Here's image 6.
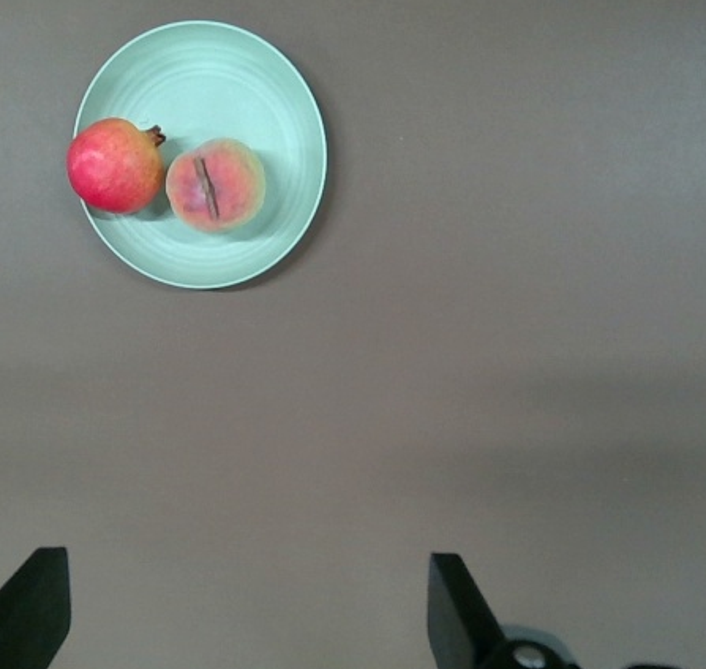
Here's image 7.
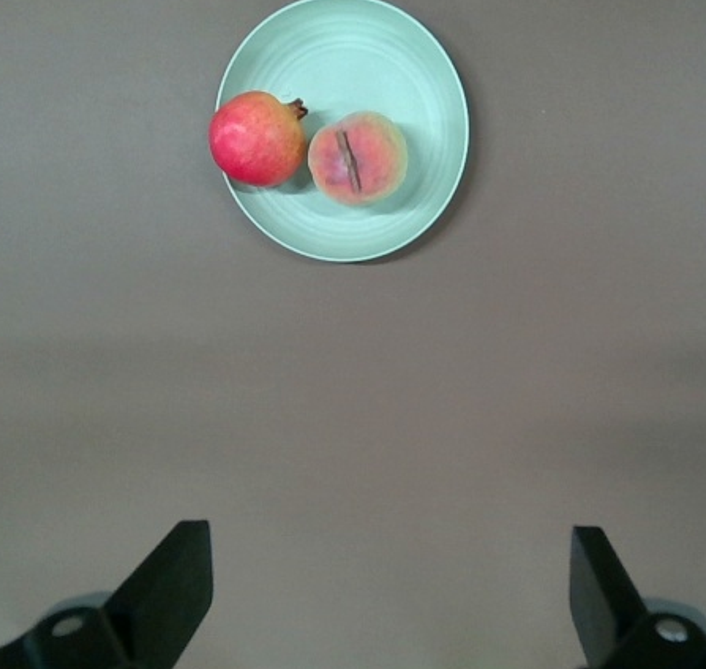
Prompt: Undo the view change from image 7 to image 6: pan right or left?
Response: Left

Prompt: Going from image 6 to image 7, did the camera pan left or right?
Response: Left

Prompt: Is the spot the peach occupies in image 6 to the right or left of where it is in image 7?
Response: Left

